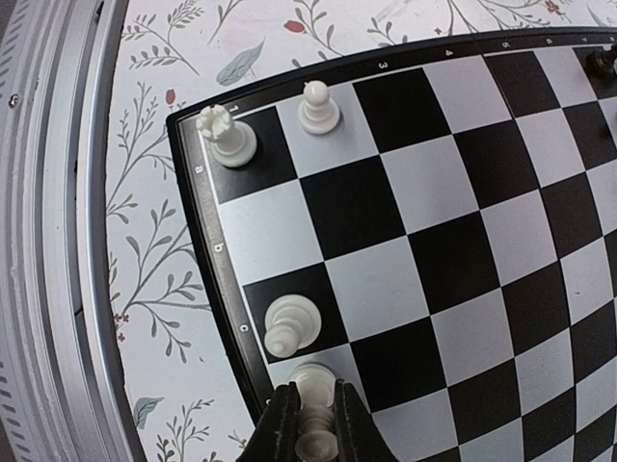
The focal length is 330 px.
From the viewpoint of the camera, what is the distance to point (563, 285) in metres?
0.111

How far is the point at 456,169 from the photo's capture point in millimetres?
117

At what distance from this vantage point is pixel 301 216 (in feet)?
0.389

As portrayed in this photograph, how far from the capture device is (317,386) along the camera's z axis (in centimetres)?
10.3

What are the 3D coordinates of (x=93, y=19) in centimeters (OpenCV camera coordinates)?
(-14.2, -13.8, 15.3)

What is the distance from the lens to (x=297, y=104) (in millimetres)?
121

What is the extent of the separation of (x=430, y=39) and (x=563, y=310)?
132 millimetres

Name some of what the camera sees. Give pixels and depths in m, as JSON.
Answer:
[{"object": "rook", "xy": [227, 135], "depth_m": 0.105}]

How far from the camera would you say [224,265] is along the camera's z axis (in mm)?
119

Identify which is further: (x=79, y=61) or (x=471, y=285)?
(x=79, y=61)

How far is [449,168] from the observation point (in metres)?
0.117

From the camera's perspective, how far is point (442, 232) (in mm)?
115

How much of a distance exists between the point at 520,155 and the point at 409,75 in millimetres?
57

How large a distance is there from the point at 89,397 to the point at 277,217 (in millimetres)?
146

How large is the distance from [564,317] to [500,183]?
66 mm

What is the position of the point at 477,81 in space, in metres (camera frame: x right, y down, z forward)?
(0.072, -0.063, 0.118)

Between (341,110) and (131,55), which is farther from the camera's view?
(131,55)
